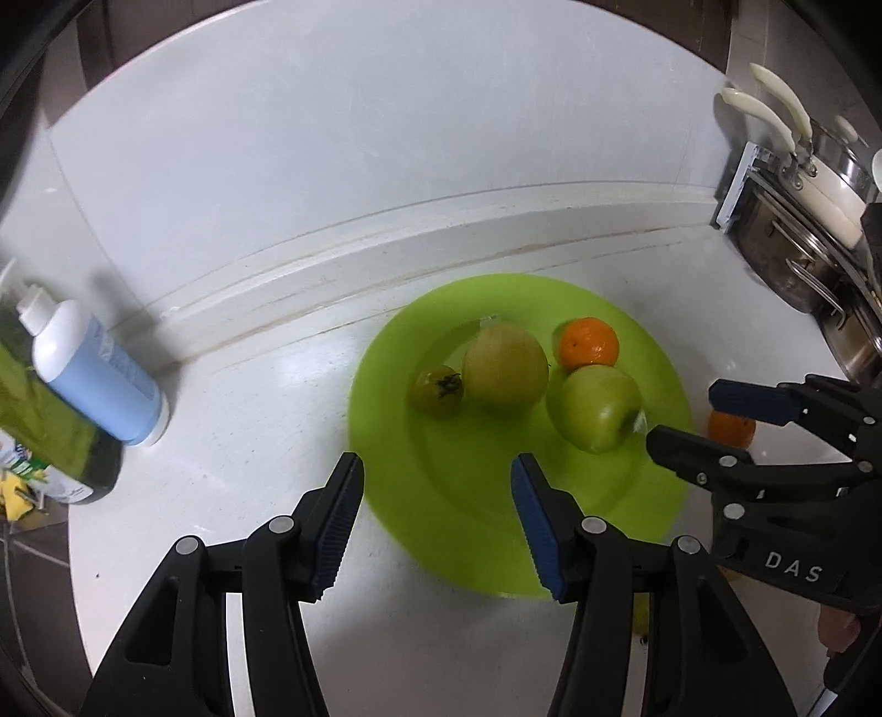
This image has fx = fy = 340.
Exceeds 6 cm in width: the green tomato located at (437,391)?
No.
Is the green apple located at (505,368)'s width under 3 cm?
No.
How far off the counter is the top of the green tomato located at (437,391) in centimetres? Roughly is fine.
3
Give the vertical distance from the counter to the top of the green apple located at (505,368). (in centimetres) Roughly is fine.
5
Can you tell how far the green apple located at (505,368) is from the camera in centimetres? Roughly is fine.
18
